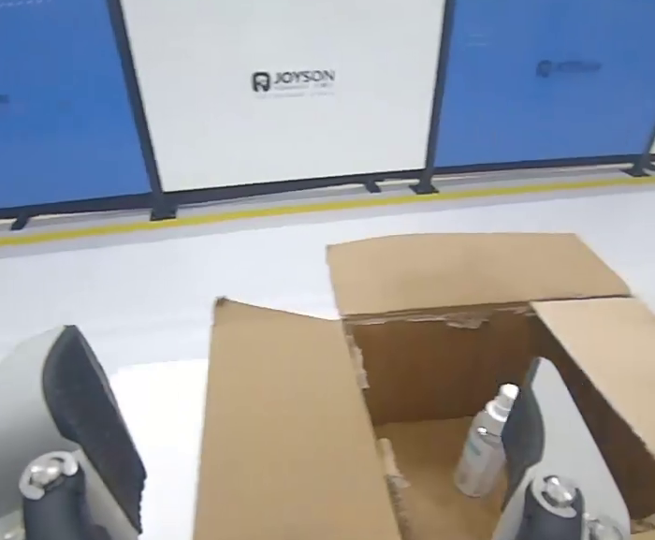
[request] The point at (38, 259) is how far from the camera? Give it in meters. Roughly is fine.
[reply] Its depth is about 2.0 metres.
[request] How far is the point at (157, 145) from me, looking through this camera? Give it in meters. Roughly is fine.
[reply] I'd estimate 2.2 metres.
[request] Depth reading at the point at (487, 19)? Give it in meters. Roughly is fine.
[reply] Looks like 2.3 metres.
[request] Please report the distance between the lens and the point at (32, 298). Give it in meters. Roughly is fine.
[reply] Looks like 1.7 metres.
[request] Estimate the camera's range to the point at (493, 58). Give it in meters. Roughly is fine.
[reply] Roughly 2.4 metres from the viewpoint.
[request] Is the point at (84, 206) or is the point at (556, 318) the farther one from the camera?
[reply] The point at (84, 206) is further away.
